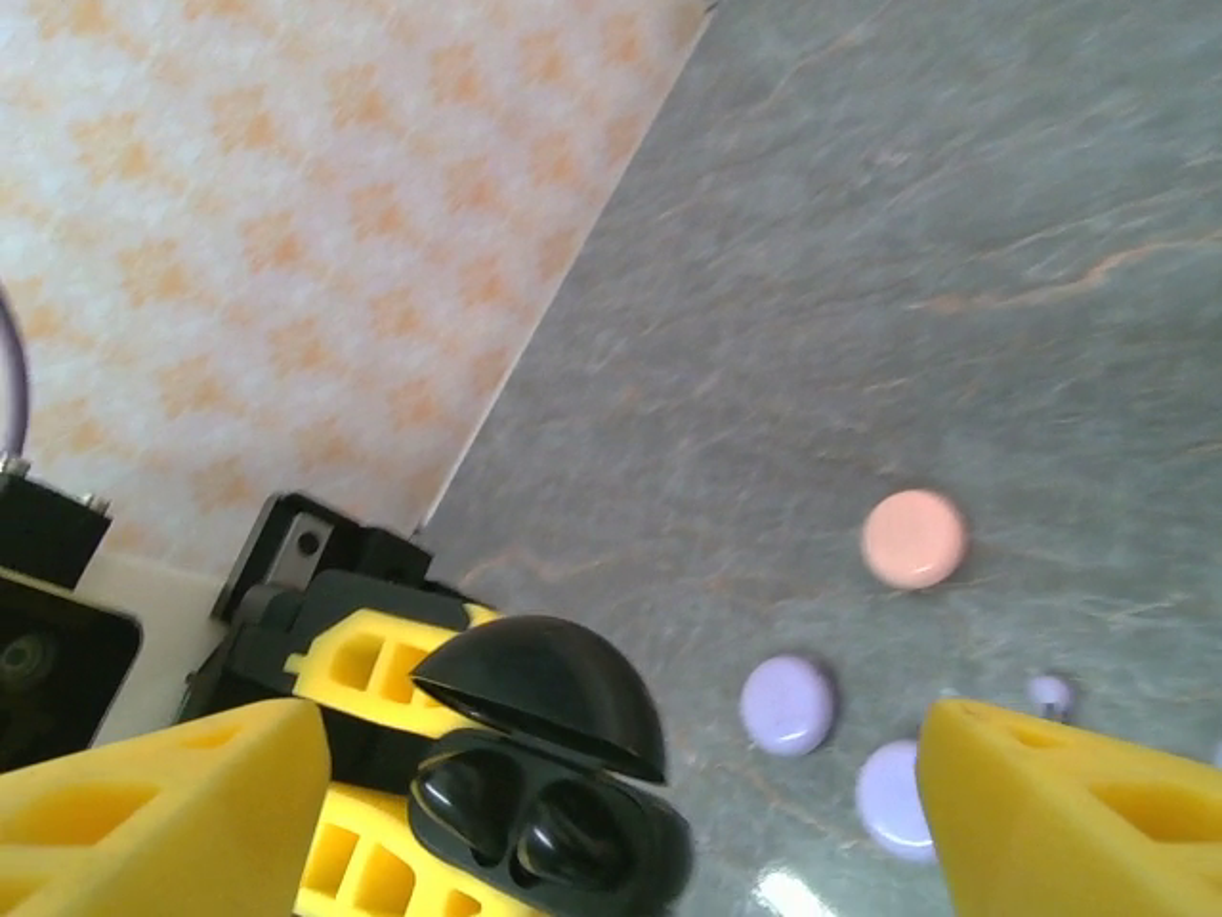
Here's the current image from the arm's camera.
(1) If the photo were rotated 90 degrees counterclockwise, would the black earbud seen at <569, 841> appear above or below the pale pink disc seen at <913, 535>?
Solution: Below.
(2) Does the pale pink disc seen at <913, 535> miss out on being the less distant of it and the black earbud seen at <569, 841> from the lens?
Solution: Yes.
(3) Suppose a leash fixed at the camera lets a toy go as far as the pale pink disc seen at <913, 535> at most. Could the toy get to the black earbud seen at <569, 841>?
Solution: Yes.
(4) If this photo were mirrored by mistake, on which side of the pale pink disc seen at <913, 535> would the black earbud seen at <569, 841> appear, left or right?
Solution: Right.
